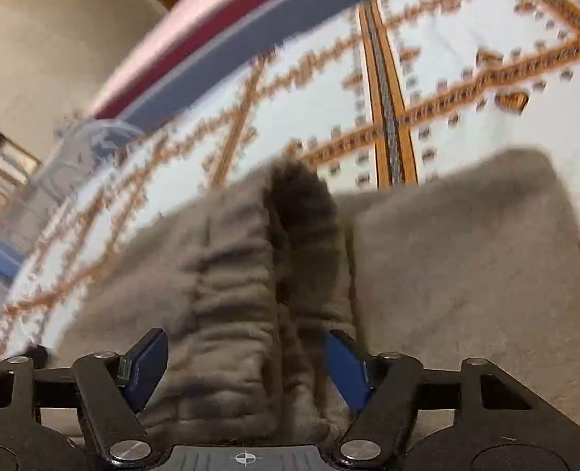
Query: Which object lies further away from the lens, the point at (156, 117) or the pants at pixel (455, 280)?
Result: point at (156, 117)
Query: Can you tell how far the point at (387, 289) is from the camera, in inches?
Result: 8.2
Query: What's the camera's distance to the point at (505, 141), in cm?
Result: 21.4
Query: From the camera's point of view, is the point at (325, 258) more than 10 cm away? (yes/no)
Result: yes
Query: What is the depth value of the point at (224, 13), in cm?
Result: 103.9
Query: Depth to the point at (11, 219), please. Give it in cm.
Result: 178.3
